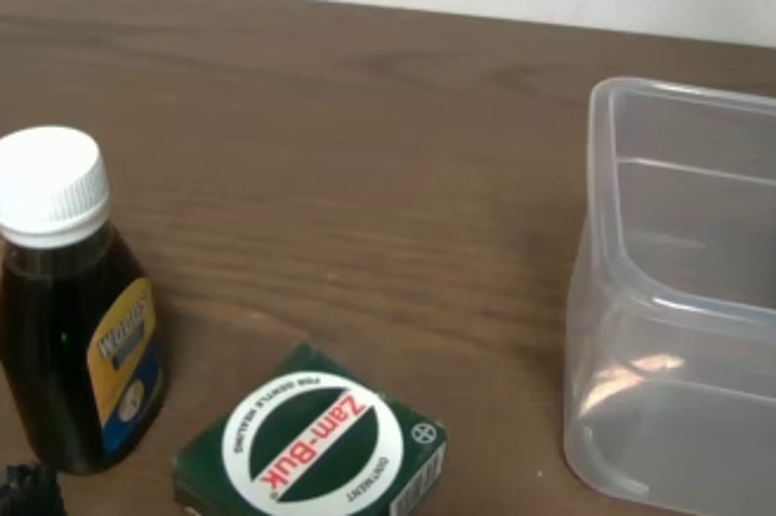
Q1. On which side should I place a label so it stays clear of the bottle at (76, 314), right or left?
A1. right

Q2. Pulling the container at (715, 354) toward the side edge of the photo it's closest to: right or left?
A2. right

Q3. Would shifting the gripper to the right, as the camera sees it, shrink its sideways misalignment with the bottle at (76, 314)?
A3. no

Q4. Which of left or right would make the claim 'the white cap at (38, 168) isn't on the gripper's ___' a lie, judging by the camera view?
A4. left

